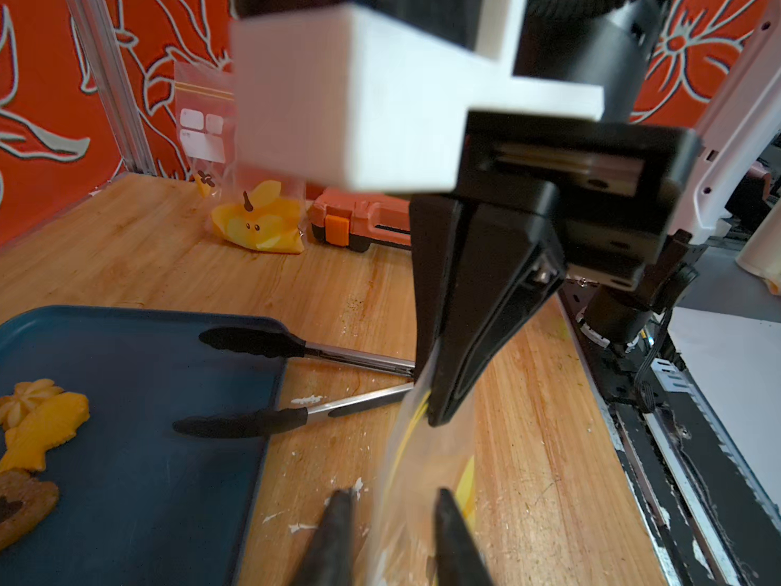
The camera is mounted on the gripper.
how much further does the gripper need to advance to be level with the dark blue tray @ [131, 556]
7.3 centimetres
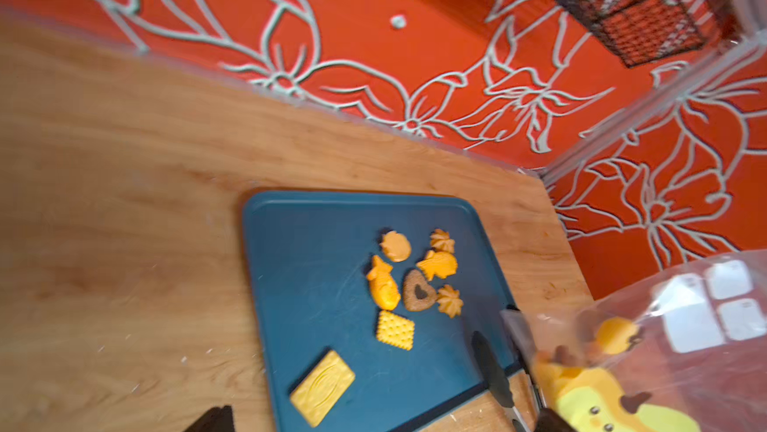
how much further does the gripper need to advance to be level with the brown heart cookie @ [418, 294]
25.1 centimetres
